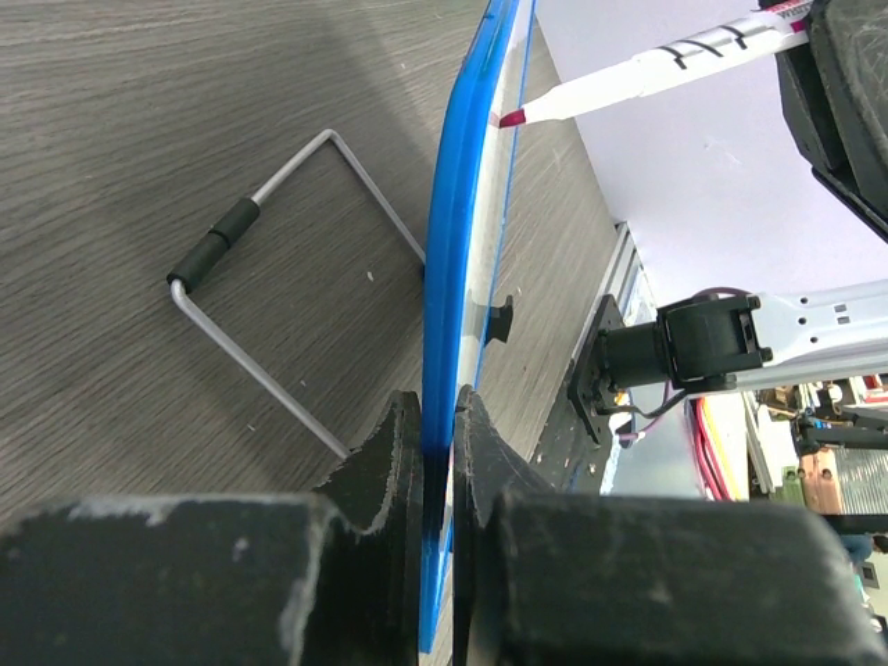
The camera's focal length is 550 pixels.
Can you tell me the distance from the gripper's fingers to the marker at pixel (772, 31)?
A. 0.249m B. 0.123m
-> B.
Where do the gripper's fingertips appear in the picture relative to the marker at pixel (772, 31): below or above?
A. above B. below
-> B.
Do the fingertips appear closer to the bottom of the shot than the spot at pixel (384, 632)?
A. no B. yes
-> A.
